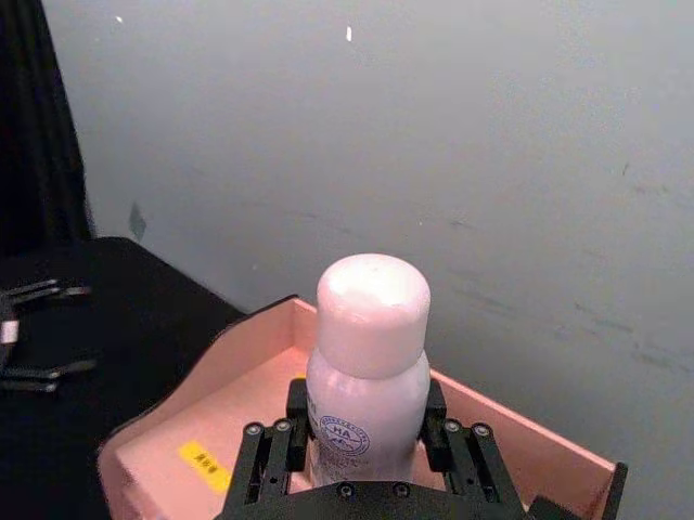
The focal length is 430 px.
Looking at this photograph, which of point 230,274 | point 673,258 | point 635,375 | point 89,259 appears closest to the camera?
point 673,258

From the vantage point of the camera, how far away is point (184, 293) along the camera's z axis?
651 millimetres

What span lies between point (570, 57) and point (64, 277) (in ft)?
2.36

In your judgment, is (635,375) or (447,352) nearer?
(635,375)

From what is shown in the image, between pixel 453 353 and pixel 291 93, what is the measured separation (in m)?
0.31

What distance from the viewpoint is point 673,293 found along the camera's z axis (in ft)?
0.90

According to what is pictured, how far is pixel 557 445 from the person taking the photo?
26.2 centimetres

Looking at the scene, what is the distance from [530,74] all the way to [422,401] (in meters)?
0.25

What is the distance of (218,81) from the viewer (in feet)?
1.67

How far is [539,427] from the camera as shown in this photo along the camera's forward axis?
0.887 ft

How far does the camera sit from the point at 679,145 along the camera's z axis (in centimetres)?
25.0

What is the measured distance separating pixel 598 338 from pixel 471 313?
100 mm

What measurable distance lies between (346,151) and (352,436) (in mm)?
325

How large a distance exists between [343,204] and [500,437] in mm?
255

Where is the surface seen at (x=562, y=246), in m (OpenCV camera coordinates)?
(0.159, -0.010, 0.310)

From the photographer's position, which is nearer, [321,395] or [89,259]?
[321,395]

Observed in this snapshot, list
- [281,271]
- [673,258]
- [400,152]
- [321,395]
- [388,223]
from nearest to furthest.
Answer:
[321,395]
[673,258]
[400,152]
[388,223]
[281,271]

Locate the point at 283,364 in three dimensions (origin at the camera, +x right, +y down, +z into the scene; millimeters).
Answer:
(-56, 96, 391)

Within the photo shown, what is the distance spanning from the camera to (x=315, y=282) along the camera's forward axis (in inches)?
19.77

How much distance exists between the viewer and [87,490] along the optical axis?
354 mm

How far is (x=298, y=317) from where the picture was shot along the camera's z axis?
1.298 feet

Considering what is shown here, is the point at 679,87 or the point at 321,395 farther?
the point at 679,87

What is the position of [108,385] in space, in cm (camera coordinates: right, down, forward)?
(-25.8, 13.7, 46.5)
